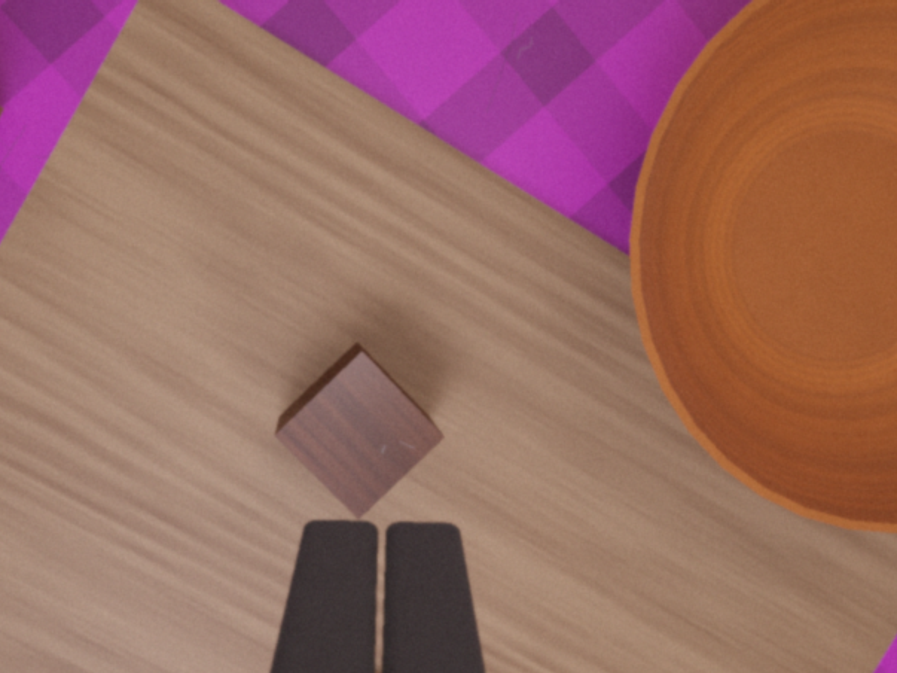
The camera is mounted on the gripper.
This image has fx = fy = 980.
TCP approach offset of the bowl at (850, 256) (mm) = 241
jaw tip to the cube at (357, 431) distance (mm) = 198
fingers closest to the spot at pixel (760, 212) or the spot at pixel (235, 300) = spot at pixel (235, 300)
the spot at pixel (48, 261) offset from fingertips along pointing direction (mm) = 221
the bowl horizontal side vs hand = right
